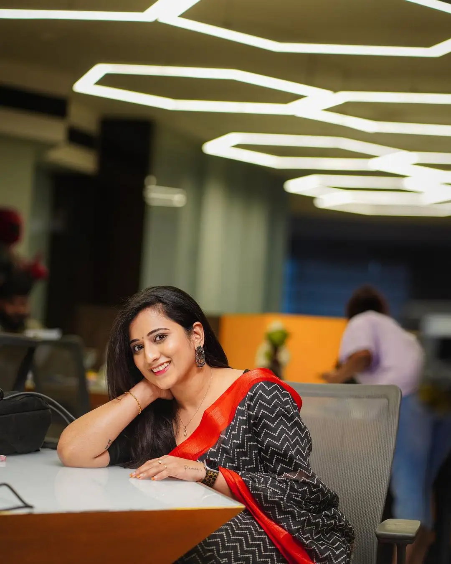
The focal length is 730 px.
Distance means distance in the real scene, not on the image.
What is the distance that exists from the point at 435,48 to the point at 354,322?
1.53 metres

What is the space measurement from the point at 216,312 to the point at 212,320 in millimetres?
1820

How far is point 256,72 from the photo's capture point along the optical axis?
5152 millimetres

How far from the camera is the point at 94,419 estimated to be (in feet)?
5.39

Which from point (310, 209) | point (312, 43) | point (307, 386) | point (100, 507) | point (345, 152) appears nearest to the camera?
point (100, 507)

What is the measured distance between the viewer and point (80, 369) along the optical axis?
9.21ft

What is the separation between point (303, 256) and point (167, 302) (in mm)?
11227

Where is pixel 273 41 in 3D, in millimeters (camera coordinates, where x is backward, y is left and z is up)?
(-4441, -289, 1455)

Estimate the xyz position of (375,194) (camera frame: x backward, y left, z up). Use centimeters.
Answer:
(-848, -173, 101)

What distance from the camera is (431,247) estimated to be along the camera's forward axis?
36.3ft

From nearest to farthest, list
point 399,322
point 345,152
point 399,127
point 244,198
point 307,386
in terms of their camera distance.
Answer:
1. point 307,386
2. point 399,322
3. point 399,127
4. point 345,152
5. point 244,198

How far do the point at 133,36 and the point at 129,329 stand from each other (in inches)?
134

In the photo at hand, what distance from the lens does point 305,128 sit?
5703 millimetres

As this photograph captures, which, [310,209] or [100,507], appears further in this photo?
[310,209]

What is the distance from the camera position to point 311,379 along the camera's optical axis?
20.6 feet

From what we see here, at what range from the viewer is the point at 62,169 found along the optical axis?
265 inches

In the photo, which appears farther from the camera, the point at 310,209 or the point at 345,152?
the point at 310,209

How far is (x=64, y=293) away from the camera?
22.6 ft

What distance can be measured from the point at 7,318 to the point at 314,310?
8.85 m

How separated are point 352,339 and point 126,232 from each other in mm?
3664

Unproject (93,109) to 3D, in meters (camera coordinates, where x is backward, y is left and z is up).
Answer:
(-6.57, 1.18, 1.54)

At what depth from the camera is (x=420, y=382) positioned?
364 centimetres

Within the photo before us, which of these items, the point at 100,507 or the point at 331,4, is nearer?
the point at 100,507
